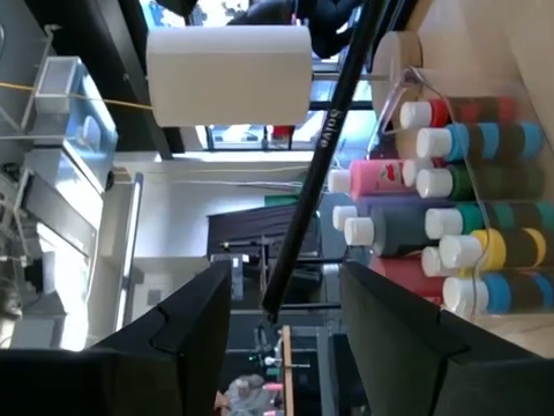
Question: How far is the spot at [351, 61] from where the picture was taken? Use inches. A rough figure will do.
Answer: 4

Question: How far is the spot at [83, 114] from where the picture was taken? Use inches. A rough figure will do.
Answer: 125

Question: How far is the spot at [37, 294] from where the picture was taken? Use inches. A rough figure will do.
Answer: 105

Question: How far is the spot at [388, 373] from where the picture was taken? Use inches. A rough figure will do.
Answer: 3

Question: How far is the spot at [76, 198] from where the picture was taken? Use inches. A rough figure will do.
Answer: 125

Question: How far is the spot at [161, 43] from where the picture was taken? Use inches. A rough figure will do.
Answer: 21

